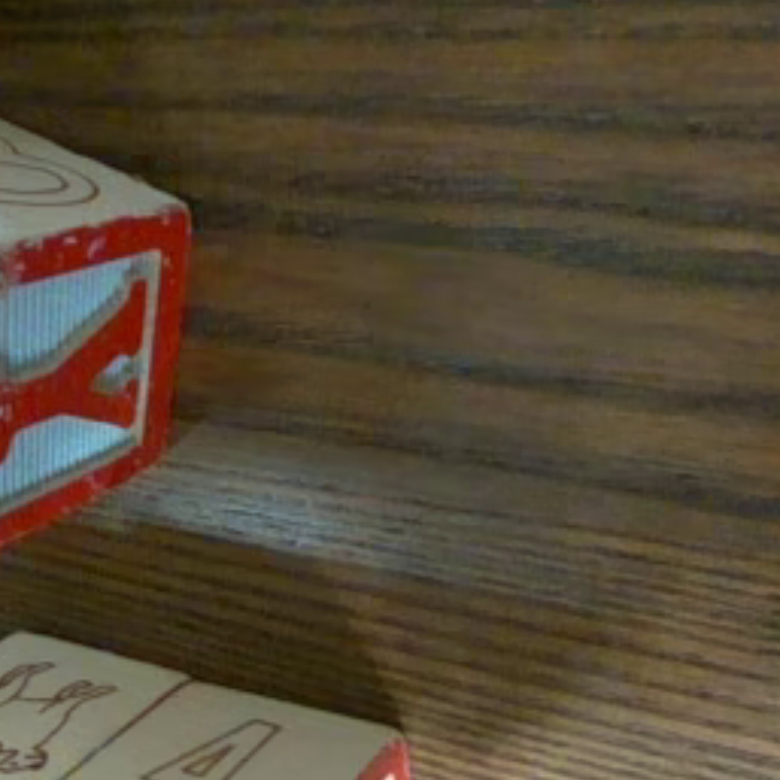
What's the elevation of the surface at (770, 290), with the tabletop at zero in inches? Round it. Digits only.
0
